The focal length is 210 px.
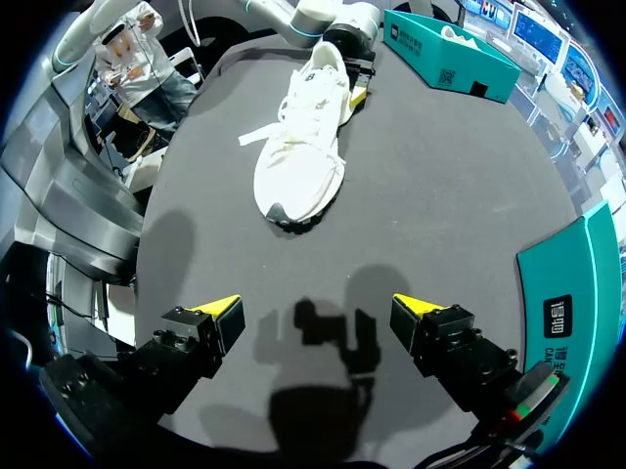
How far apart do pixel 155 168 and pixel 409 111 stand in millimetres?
926

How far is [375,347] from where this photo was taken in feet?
0.621

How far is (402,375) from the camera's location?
0.171 metres

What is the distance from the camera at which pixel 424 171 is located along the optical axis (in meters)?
0.265

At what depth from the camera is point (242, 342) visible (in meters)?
0.203

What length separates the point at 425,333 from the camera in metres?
0.069

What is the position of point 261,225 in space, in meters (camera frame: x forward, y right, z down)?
(0.259, -0.071, 0.000)

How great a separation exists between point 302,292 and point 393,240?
0.121m

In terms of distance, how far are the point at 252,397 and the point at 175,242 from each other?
243mm

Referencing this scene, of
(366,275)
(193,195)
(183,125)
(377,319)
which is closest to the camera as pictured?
(377,319)

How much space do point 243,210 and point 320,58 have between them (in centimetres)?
26.4

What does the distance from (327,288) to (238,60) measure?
0.774 meters

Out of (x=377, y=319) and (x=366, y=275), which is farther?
(x=366, y=275)

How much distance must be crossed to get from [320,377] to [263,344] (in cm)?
7.4

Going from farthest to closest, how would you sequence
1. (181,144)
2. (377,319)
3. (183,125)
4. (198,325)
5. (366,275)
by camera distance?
(183,125), (181,144), (366,275), (377,319), (198,325)

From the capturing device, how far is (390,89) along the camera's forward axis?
0.352m

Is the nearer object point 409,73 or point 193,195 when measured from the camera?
point 193,195

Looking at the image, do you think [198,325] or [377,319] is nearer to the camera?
[198,325]

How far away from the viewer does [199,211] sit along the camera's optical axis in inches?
10.98

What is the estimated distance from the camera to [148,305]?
0.743 feet

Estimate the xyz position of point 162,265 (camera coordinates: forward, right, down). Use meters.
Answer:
(0.251, -0.238, 0.062)

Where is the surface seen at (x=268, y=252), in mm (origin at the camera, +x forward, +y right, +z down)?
(244, -59, 33)

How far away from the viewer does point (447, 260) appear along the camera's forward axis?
0.705 ft
